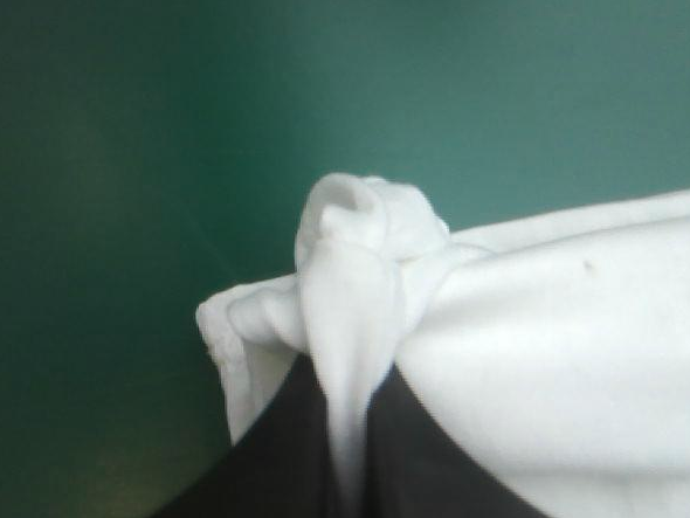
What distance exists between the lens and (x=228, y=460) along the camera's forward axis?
0.252 feet

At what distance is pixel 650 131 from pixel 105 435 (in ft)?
0.622

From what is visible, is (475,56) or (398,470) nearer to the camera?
(398,470)

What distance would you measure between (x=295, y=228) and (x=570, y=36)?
0.368 ft

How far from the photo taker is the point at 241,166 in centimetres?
19.0

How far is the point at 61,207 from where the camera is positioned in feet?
0.631

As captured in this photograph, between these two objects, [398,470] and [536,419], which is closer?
[398,470]

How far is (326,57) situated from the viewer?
19.8 centimetres

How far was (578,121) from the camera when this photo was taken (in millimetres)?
184

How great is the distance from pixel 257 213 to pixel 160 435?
0.237 ft

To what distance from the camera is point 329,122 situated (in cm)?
19.2

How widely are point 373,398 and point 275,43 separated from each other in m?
0.149

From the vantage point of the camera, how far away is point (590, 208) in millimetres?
176

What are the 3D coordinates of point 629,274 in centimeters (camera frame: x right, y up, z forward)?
(8.0, -0.4, 16.5)

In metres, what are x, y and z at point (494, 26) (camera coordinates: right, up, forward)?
(0.051, 0.080, 0.195)

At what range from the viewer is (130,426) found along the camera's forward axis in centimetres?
17.4
